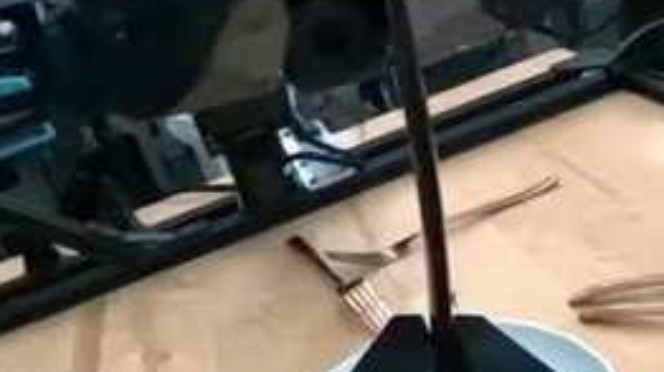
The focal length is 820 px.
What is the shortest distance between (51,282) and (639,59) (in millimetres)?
606

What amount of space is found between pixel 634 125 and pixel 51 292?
552 millimetres

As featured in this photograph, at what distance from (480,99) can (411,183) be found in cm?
14.0

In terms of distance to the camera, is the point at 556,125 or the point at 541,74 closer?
the point at 556,125

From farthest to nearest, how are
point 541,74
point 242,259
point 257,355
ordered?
point 541,74 → point 242,259 → point 257,355

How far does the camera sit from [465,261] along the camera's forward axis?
0.606 metres

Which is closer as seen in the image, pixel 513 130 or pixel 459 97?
pixel 513 130

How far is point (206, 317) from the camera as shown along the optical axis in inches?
26.04

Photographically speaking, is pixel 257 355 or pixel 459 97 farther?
pixel 459 97

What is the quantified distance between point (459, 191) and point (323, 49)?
0.558 m

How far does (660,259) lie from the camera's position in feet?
1.738

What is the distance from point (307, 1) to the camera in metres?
0.163

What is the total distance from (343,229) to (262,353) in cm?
16.7

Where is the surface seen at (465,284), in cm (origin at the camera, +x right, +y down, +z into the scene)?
(9.5, 7.0, 57.8)

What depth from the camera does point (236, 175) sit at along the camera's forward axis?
0.789m

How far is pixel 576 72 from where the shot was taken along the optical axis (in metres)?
0.817

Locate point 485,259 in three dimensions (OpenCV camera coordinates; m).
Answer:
(0.114, 0.055, 0.602)

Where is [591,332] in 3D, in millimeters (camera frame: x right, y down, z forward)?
(158, 89, 489)

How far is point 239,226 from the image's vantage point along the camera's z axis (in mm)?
771

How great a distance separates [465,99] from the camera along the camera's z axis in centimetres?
86.7

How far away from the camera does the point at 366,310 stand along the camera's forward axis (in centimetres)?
59.2

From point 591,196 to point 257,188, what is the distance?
314 millimetres

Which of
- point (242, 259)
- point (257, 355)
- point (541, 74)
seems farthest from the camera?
point (541, 74)
